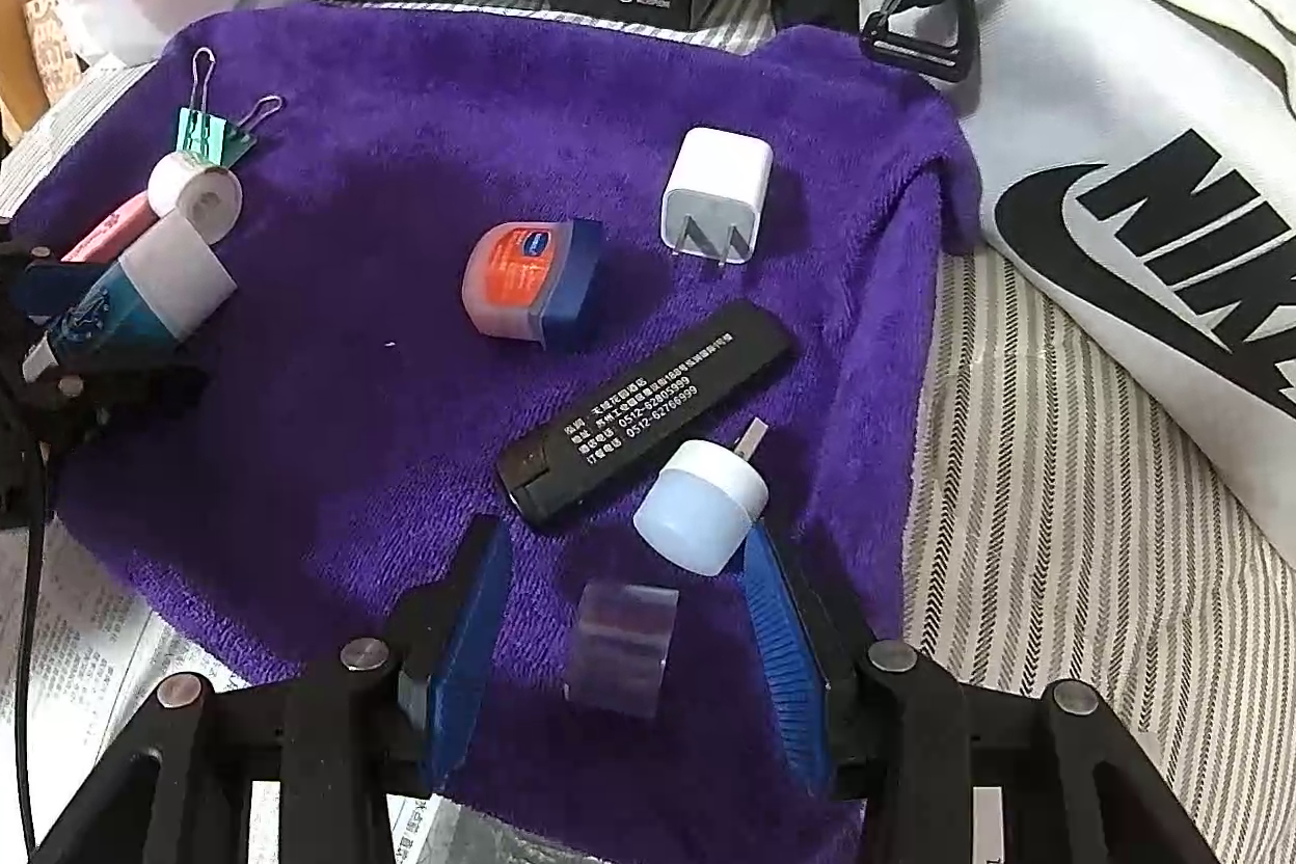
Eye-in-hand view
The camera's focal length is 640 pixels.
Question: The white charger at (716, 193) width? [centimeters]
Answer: Around 2.7 cm.

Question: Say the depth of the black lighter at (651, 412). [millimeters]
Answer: Around 148 mm.

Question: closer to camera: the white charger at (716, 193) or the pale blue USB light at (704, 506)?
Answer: The pale blue USB light.

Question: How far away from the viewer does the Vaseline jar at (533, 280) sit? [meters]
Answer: Around 0.157 m.

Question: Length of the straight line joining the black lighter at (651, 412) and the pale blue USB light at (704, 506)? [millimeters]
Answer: Around 29 mm.

